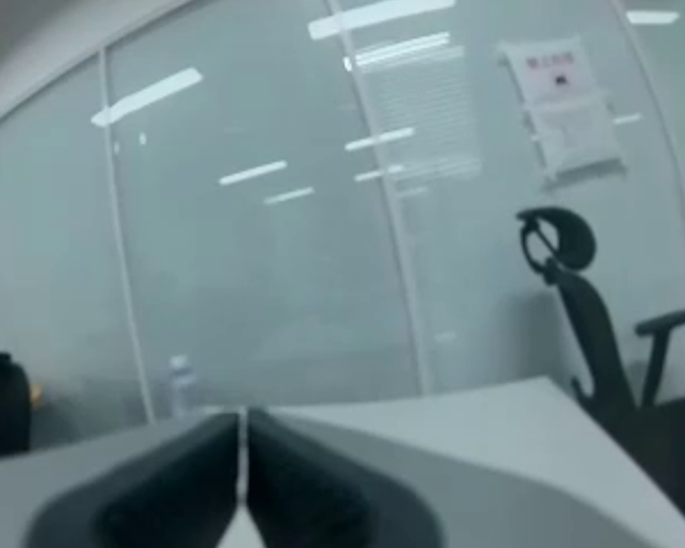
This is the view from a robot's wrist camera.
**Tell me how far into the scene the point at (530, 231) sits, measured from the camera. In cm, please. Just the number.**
84.3

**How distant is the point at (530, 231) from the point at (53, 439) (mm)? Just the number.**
2245

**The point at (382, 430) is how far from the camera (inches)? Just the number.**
28.5

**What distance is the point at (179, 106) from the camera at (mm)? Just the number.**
1151

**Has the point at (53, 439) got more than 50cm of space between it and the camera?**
Yep.

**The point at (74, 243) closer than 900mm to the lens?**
Nope.

